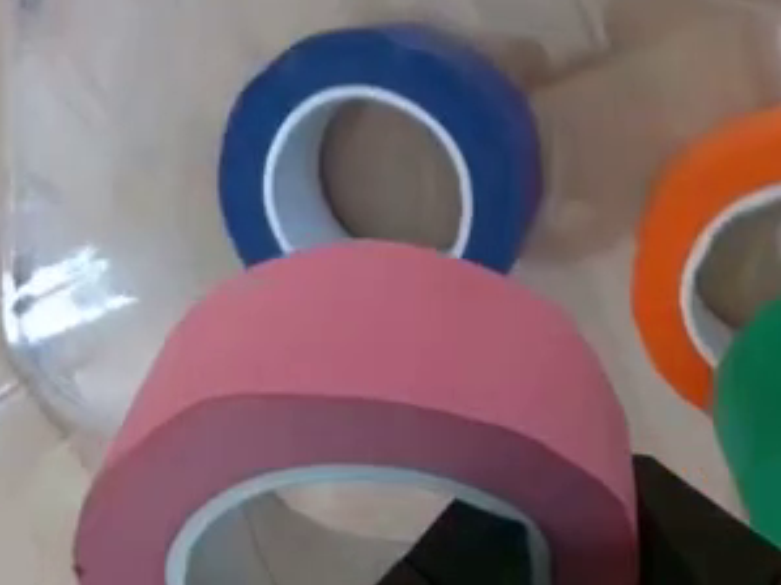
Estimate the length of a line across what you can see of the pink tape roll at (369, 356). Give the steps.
Real size ≈ 5.0 cm
Opposite edges: (122, 431), (633, 509)
Size in the image = √((633 − 122)² + (509 − 431)²) = 517 px
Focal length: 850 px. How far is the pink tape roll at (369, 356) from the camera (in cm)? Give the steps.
Distance = focal length × real size / size in the image = 850 × 5.0 / 517 = 8.2 cm
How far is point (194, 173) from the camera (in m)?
0.197
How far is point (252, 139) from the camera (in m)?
0.160
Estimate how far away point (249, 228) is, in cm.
16.6
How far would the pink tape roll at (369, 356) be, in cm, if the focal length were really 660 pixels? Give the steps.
Distance = focal length × real size / size in the image = 660 × 5.0 / 517 = 6.4 cm
